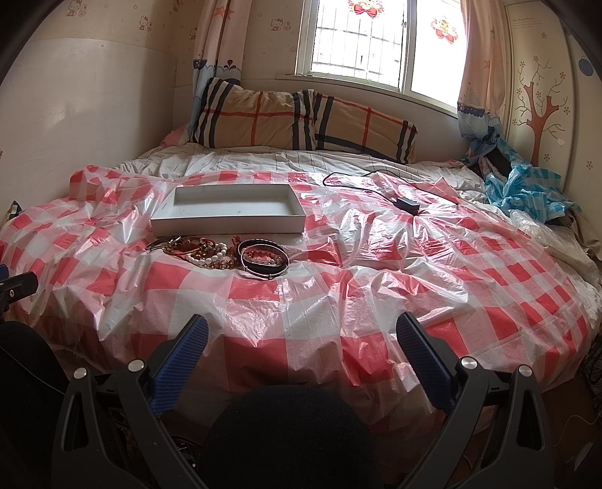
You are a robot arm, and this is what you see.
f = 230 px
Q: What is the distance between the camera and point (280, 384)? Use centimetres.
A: 18.2
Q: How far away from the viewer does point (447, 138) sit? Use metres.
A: 1.140
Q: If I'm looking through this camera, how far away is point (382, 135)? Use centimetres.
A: 106.4
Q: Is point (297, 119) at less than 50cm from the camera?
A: No.
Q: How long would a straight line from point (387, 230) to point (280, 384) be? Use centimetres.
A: 35.4
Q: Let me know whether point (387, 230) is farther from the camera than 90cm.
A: No.
